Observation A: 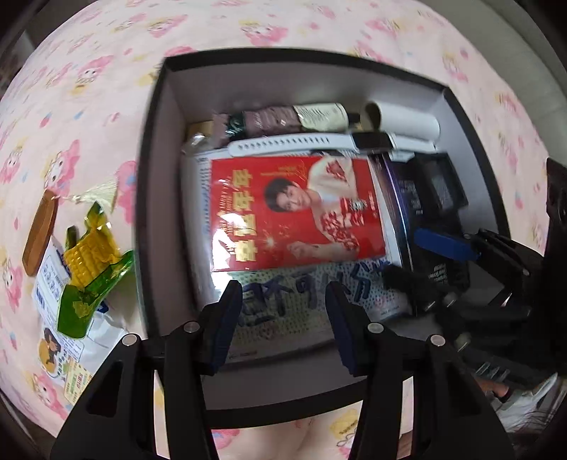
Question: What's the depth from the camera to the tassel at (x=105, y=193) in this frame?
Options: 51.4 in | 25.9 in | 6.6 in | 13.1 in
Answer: 6.6 in

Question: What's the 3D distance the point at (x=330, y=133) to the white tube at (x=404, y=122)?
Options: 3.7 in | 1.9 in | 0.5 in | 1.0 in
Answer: 3.7 in

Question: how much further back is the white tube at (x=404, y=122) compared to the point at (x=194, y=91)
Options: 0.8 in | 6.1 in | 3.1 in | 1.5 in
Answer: 1.5 in

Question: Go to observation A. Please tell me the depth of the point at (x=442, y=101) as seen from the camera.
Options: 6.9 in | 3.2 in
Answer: 6.9 in

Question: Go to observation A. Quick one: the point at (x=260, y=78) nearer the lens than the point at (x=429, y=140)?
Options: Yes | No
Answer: Yes

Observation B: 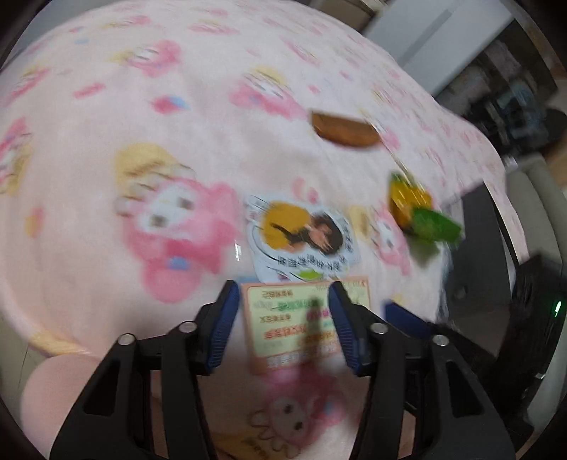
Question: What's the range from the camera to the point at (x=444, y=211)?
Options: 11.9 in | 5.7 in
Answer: 11.9 in

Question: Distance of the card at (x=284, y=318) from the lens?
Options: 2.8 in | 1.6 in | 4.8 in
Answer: 4.8 in

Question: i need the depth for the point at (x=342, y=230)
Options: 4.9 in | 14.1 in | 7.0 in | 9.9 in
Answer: 7.0 in

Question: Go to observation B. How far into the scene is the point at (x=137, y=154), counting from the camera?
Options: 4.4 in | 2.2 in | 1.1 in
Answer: 4.4 in

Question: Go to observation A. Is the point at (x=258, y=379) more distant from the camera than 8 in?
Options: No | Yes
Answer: No

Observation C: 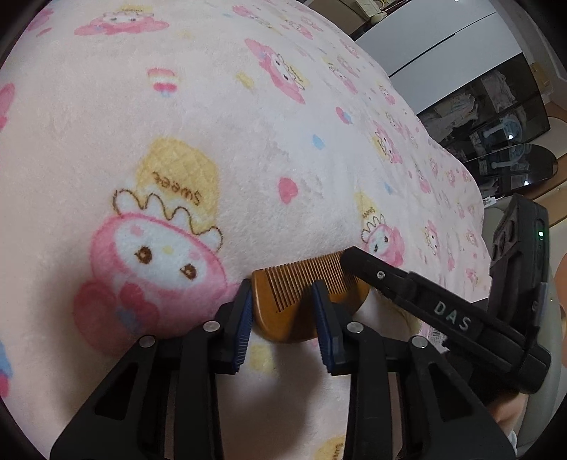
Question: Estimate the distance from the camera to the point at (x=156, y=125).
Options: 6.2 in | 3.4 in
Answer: 3.4 in

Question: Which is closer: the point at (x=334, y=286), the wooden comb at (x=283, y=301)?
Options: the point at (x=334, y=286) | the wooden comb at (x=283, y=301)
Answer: the wooden comb at (x=283, y=301)

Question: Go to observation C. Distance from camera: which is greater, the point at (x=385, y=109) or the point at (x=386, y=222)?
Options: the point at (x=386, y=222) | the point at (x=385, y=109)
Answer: the point at (x=385, y=109)

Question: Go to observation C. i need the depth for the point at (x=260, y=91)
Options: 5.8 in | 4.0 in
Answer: 5.8 in

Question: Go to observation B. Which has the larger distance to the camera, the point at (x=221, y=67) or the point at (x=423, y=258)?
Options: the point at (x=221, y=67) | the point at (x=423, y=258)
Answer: the point at (x=423, y=258)

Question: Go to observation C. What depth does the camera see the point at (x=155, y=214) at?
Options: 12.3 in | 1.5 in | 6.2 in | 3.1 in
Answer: 3.1 in

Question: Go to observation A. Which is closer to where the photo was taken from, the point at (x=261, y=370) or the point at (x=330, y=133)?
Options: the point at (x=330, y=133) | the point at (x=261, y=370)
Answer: the point at (x=261, y=370)

